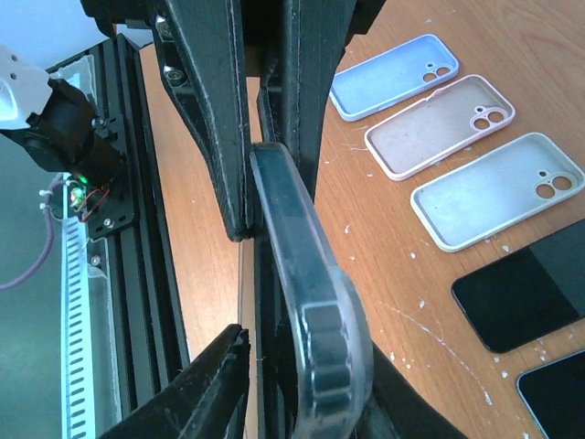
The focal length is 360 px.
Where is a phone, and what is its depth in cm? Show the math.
Pixel: (526, 294)
Edges: (516, 252), (554, 330)
Size in pixels = √((554 - 516)² + (330 - 252)²) = 87 px
True size ≈ 7.1 cm
Depth = focal length × true size / size in pixels = 360 × 7.1 / 87 = 29.4 cm
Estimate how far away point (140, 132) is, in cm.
53.5
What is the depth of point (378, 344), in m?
0.334
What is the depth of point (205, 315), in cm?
39.1
